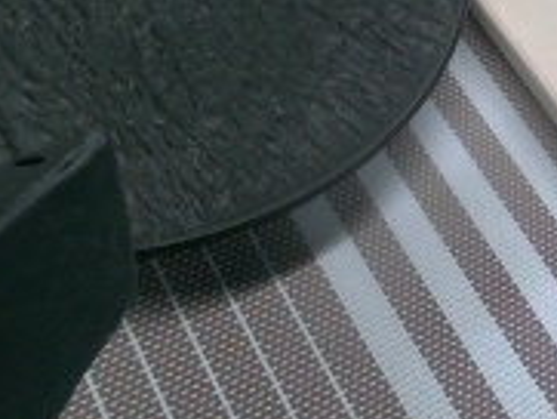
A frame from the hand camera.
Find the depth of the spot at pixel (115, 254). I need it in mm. 88
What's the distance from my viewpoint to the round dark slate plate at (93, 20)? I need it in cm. 20.7
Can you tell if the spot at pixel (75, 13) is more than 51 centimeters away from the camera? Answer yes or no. No
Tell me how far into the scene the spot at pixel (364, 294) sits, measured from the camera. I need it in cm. 17.8
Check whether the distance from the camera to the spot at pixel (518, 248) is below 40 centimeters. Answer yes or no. Yes
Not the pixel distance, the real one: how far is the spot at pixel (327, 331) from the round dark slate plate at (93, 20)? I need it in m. 0.112
